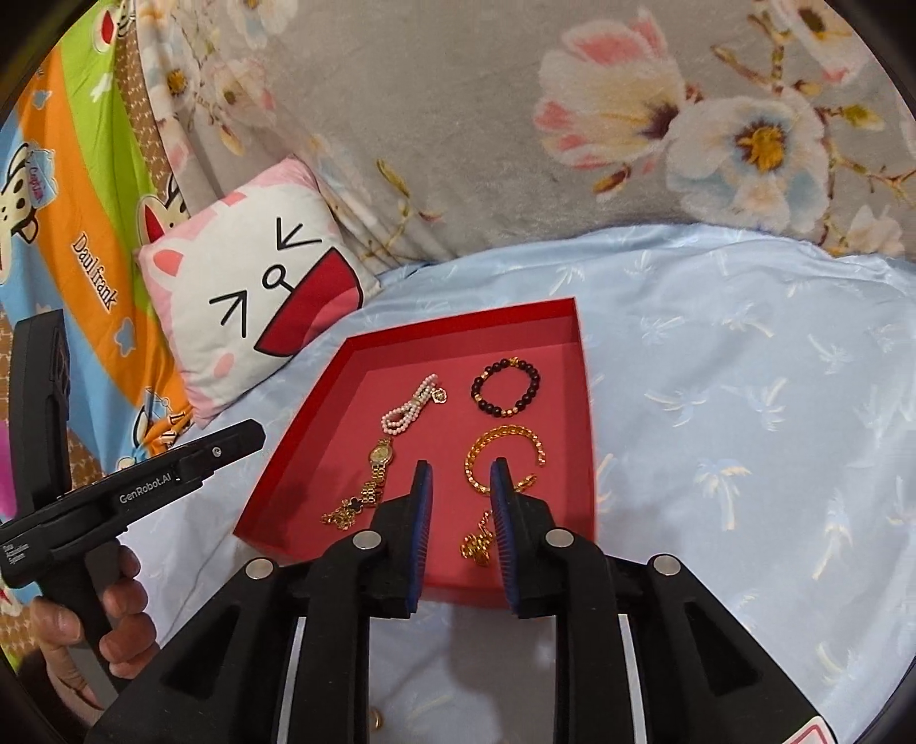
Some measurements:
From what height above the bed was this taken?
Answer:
Approximately 20.7cm
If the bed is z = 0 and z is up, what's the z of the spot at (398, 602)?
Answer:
Approximately 13.7cm
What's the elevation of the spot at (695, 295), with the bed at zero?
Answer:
Approximately 2.1cm
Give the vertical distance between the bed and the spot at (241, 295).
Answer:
Approximately 12.5cm
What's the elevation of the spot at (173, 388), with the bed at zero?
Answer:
Approximately 5.7cm
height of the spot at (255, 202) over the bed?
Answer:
Approximately 23.4cm
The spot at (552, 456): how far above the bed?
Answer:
Approximately 0.0cm
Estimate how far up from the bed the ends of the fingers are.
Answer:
Approximately 9.8cm
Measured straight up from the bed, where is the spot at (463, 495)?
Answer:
Approximately 0.0cm
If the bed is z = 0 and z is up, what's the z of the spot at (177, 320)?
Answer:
Approximately 15.1cm
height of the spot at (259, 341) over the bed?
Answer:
Approximately 5.7cm
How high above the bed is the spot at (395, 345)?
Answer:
Approximately 2.5cm
